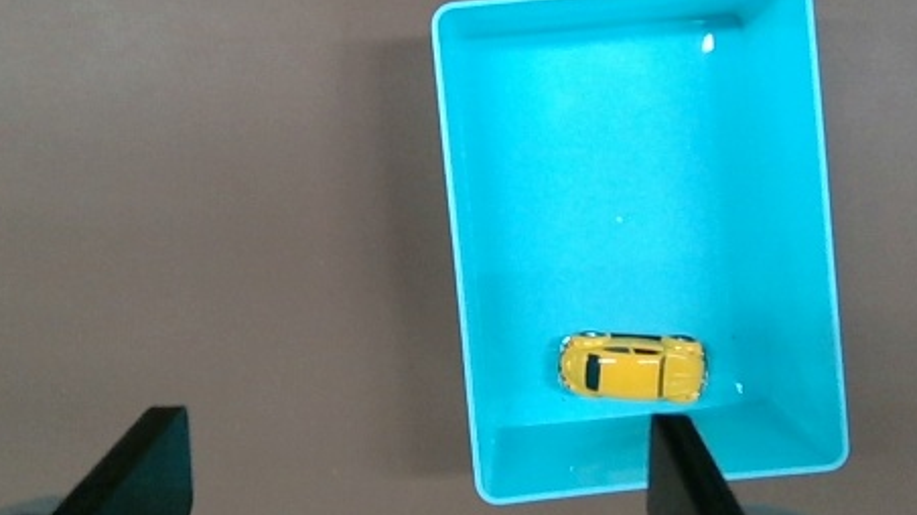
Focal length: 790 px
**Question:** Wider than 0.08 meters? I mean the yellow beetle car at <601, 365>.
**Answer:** No

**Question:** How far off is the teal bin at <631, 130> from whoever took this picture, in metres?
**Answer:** Approximately 0.591 meters

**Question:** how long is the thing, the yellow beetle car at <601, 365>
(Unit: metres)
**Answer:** Approximately 0.104 meters

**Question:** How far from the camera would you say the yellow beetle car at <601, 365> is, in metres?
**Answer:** Approximately 0.564 meters

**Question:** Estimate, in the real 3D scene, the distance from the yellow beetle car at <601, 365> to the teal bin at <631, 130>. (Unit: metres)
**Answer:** Approximately 0.174 meters

